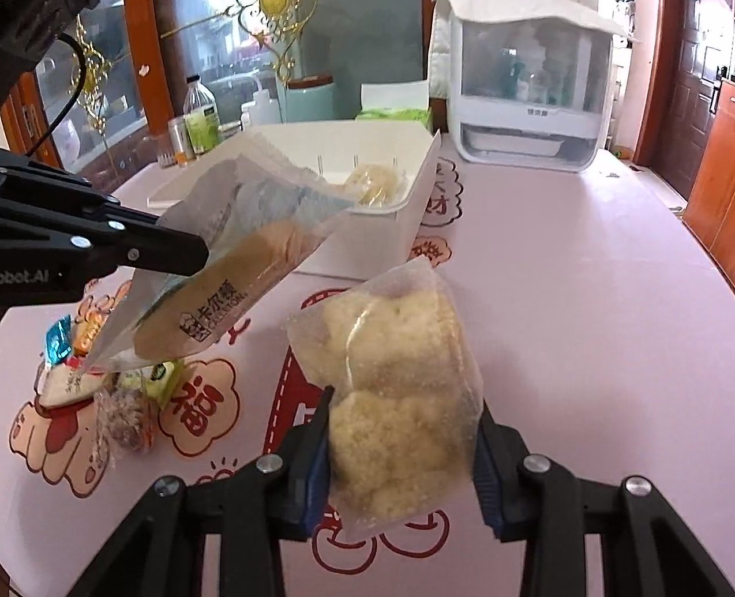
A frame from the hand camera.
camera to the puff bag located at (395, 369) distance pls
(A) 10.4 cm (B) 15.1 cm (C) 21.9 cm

A

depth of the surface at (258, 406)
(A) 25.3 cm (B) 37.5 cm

A

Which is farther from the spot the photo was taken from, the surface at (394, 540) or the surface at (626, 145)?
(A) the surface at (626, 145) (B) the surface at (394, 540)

A

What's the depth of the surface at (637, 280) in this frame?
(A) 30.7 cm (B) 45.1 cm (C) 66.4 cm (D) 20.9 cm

A

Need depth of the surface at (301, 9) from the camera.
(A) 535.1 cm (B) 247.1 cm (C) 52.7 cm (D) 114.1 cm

C

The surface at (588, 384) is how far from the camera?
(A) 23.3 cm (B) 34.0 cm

A

